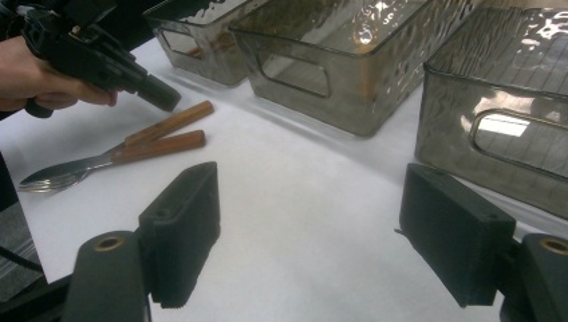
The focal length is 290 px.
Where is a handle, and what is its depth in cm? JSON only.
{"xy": [201, 110], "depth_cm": 31.3}
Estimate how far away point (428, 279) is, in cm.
16.2
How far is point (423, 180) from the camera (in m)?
0.088
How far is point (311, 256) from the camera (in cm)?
18.6
